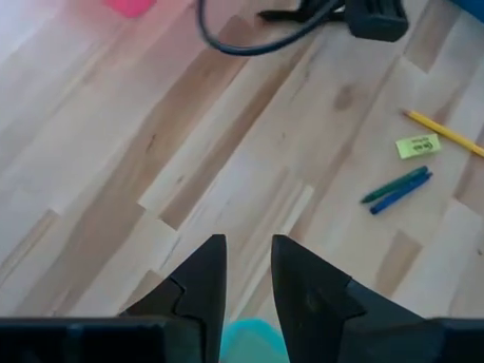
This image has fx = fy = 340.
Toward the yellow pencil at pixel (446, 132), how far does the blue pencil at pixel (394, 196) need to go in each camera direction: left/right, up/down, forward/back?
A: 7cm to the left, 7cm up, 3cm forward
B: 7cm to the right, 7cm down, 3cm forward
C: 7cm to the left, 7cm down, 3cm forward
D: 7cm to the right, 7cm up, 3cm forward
D
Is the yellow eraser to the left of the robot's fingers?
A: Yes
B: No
B
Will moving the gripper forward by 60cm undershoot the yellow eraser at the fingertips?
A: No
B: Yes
A
